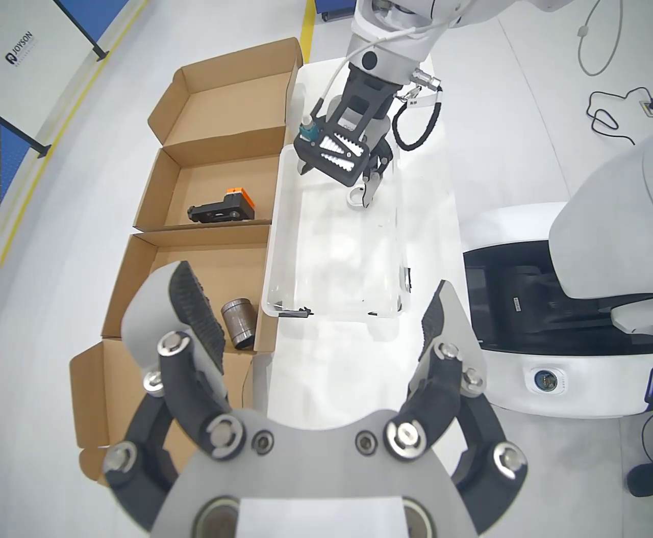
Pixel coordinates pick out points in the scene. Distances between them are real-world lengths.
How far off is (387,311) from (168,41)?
10.930 ft

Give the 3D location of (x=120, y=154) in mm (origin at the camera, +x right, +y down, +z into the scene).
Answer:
(-1493, -888, 1760)

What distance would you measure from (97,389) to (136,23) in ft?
13.928

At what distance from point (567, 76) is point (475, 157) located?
0.812 meters

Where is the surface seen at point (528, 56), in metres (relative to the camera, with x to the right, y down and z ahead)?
(1.216, -1.233, 1.245)

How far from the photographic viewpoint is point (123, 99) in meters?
2.016

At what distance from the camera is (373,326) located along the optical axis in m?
0.391

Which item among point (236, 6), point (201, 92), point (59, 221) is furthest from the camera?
point (236, 6)

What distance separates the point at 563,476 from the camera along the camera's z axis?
0.704m

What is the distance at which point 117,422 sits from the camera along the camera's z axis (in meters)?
0.412

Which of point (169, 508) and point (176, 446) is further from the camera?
point (176, 446)

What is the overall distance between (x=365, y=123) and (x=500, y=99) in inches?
59.97

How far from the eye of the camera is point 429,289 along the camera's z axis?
39.0 centimetres

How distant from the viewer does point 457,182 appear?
1096 mm

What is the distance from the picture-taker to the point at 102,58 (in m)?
2.474

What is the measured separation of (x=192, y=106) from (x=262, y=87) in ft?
0.642

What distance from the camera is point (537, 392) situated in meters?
0.525

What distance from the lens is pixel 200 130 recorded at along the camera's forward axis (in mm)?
548

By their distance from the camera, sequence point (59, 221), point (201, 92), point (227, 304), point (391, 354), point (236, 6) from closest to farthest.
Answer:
1. point (391, 354)
2. point (227, 304)
3. point (201, 92)
4. point (59, 221)
5. point (236, 6)

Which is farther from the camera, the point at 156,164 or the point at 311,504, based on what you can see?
the point at 156,164

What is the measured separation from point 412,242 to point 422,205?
0.244ft

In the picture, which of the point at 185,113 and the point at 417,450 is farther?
the point at 185,113

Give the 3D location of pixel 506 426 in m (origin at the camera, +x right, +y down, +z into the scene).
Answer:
(0.654, 0.535, 0.792)
